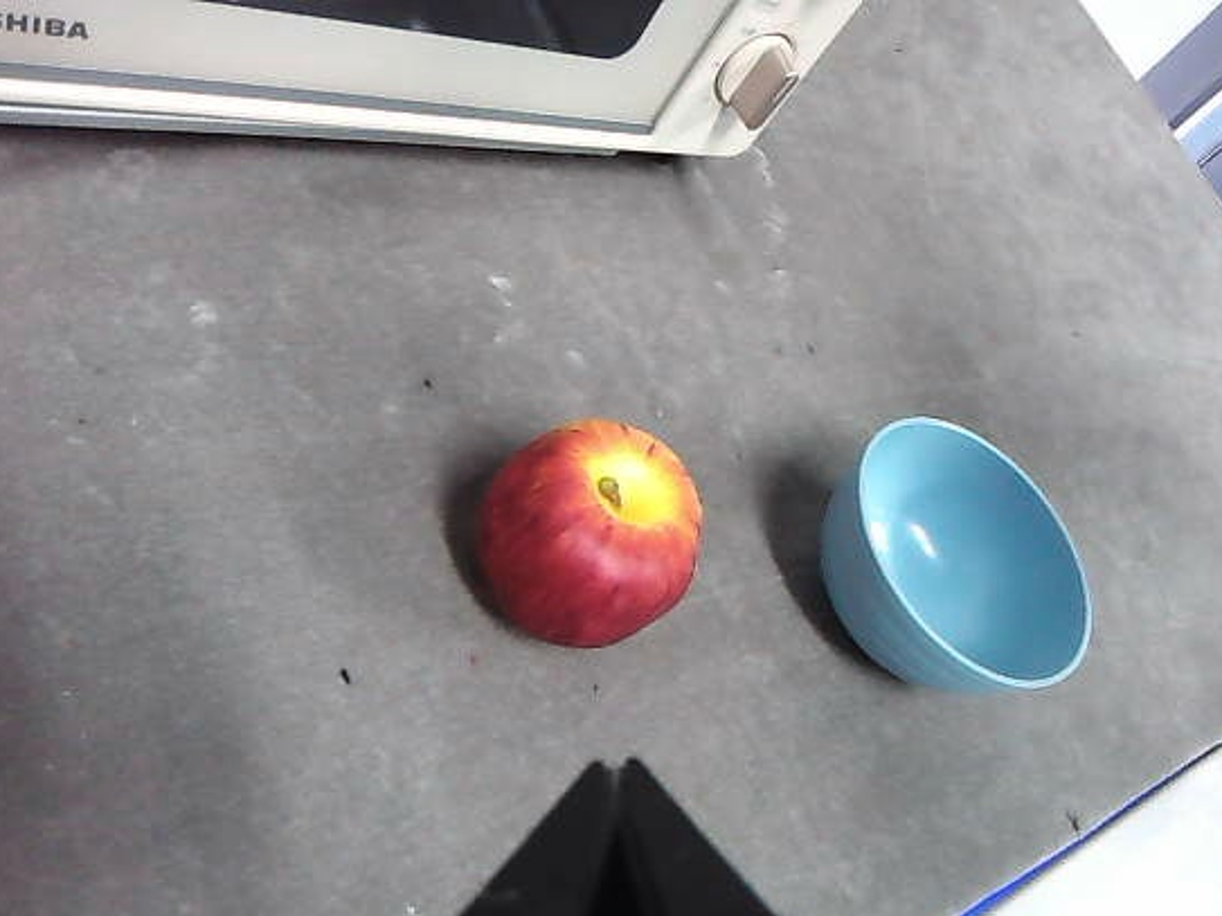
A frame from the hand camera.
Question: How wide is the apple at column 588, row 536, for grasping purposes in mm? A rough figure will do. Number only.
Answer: 75

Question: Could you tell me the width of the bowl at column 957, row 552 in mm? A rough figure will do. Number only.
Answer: 111

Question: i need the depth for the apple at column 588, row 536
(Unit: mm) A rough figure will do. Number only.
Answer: 316

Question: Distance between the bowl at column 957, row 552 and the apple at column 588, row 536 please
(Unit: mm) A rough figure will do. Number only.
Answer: 228

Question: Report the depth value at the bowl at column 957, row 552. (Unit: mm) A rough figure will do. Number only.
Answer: 473

